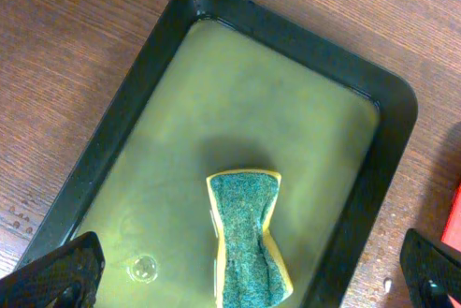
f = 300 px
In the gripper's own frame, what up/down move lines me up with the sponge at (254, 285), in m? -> 0.099 metres down
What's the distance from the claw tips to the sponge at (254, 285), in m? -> 0.118 metres
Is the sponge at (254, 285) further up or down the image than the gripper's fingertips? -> down
